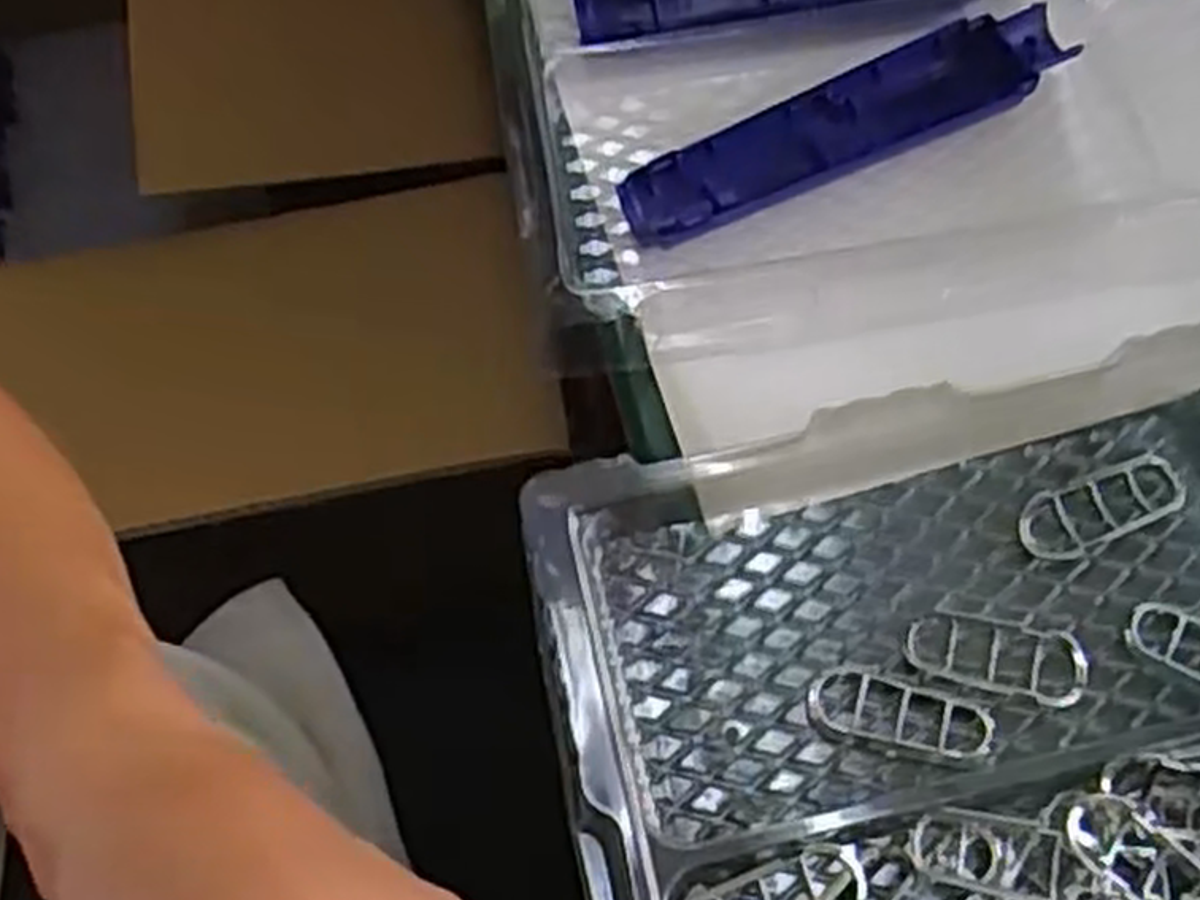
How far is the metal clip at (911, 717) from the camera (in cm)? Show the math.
Edges: (806, 695), (995, 741)
Actual span ≈ 5.7 cm
Span in the image = √((995 − 806)² + (741 − 695)²) = 195 px
Focal length ≈ 1250 px
Distance from the camera = focal length × actual span ÷ span in the image = 1250 × 5.7 ÷ 195 = 36.5 cm
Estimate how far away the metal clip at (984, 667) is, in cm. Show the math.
Edges: (900, 645), (1089, 676)
Actual span ≈ 5.7 cm
Span in the image = √((1089 − 900)² + (676 − 645)²) = 192 px
Distance from the camera = focal length × actual span ÷ span in the image = 1250 × 5.7 ÷ 192 = 37.1 cm
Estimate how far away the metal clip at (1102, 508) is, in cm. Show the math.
Edges: (1018, 541), (1181, 479)
Actual span ≈ 5.4 cm
Span in the image = √((1181 − 1018)² + (541 − 479)²) = 174 px
Distance from the camera = focal length × actual span ÷ span in the image = 1250 × 5.4 ÷ 174 = 38.8 cm
